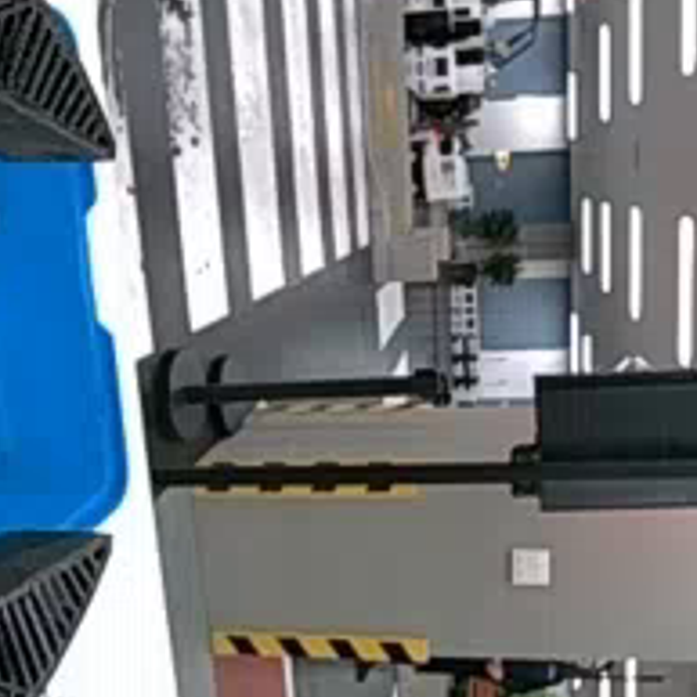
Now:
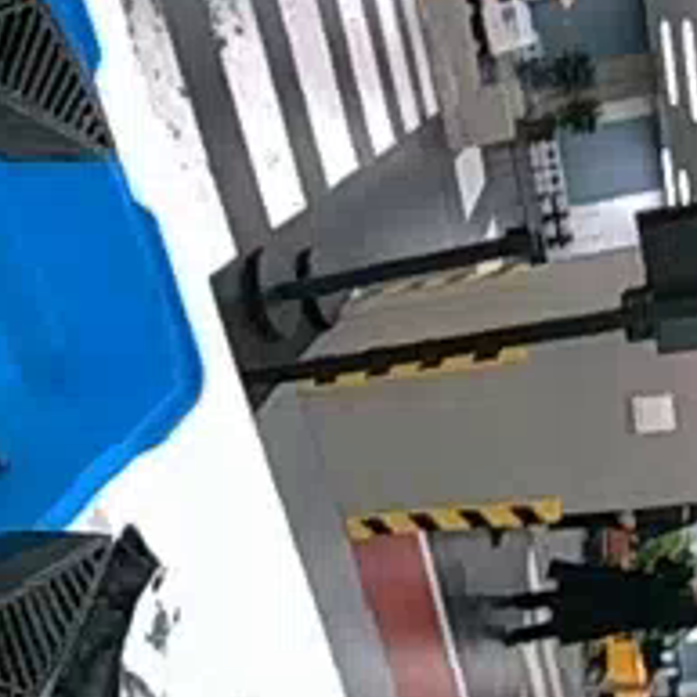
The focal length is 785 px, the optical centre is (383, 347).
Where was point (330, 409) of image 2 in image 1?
[220, 519]
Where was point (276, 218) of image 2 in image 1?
[197, 322]
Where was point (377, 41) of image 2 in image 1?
[322, 171]
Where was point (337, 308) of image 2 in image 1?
[241, 418]
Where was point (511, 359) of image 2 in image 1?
[401, 494]
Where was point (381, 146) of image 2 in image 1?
[309, 267]
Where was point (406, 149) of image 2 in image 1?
[332, 275]
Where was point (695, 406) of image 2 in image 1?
[568, 565]
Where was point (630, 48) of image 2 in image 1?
[553, 216]
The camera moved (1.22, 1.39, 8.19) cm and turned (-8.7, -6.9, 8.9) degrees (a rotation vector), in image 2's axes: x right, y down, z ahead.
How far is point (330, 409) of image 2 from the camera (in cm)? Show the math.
Match in image 1: (220, 519)
Lens distortion: small
Corrected for the turn = (220, 519) rotated by (8.7, 6.9, -8.9) degrees = (337, 411)
Shift in x = 337 - 330 = 7 px, too small to triangulate
Estimated depth ≈ 277.2 cm
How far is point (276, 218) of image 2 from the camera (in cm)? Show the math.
Match in image 1: (197, 322)
Lens distortion: small
Corrected for the turn = (197, 322) rotated by (8.7, 6.9, -8.9) degrees = (282, 225)
Shift in y = 225 - 218 = 7 px, too small to triangulate
Estimated depth ≈ 281.5 cm
